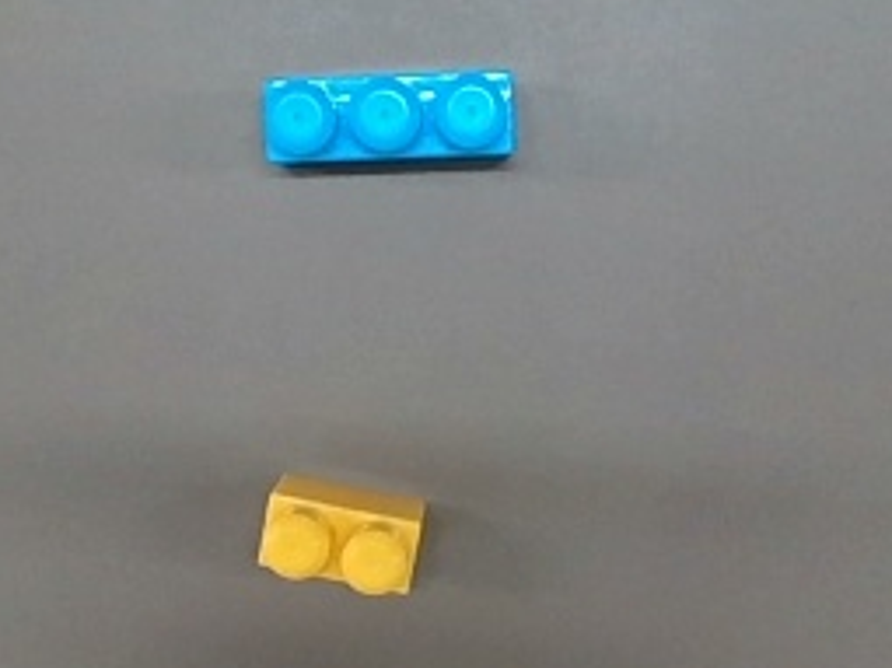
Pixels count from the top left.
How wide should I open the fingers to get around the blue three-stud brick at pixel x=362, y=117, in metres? 0.031 m
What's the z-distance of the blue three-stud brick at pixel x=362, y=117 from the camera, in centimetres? 49.9 cm
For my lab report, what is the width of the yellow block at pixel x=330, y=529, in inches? 1.5 in
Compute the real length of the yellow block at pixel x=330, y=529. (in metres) 0.061 m
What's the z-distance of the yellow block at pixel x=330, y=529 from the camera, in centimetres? 54.3 cm
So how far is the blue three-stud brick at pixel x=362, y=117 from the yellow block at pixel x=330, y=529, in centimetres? 16.1 cm
